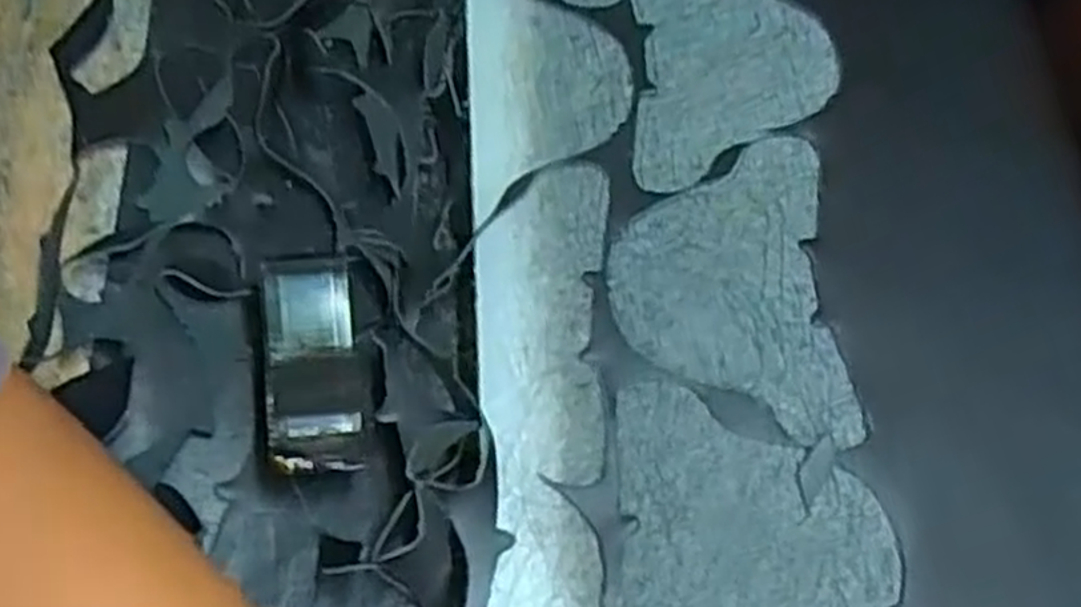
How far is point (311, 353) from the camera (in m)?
0.373
